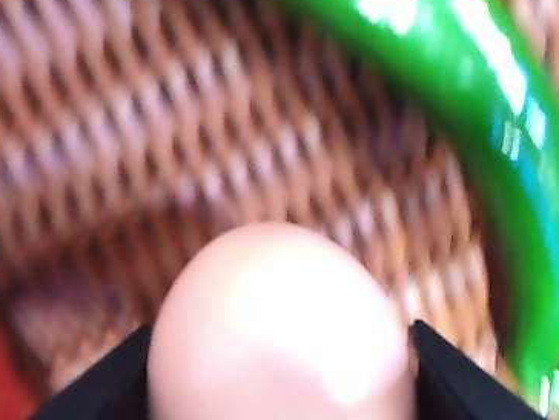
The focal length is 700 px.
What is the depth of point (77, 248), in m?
0.13
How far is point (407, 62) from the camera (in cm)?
10.9
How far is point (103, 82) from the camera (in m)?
0.13
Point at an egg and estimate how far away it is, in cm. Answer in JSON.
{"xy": [281, 382], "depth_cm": 9.0}
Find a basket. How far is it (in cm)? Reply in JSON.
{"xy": [125, 105], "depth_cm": 12.8}
